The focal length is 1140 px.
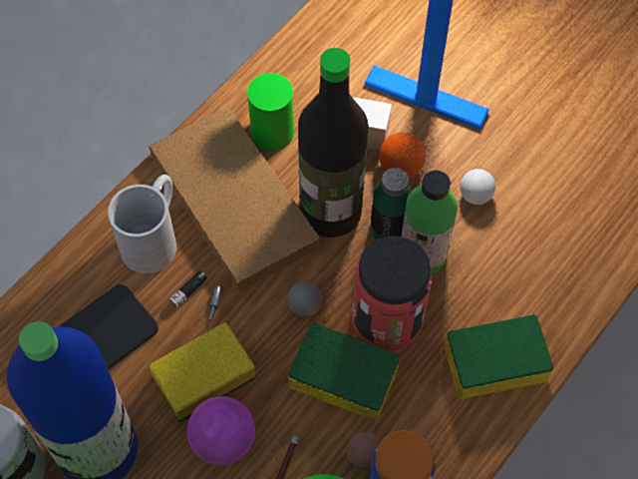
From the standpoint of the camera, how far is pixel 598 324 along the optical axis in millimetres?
1315

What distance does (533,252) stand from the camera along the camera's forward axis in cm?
135.8

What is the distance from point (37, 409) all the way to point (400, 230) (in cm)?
50.0

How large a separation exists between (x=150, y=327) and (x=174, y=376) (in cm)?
8.4

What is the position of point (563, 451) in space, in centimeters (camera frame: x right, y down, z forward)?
(41.8, 36.2, 194.1)

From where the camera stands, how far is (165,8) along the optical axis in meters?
2.382

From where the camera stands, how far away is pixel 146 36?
2.348 meters

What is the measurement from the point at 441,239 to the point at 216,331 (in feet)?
0.888

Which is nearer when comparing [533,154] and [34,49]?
[533,154]

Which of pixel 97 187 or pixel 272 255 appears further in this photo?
pixel 97 187

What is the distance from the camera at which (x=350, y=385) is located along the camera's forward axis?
4.061ft

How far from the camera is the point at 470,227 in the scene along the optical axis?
1374 mm

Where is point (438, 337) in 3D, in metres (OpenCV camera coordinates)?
(0.137, 0.113, 1.307)

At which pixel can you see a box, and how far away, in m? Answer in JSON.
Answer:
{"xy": [234, 198], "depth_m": 1.362}

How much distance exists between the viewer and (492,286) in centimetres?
133.7

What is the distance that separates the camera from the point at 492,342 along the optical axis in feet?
4.138

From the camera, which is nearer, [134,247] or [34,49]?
[134,247]

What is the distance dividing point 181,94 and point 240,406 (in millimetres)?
1188

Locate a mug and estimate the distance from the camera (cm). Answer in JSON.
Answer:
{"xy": [142, 218], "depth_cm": 135.3}
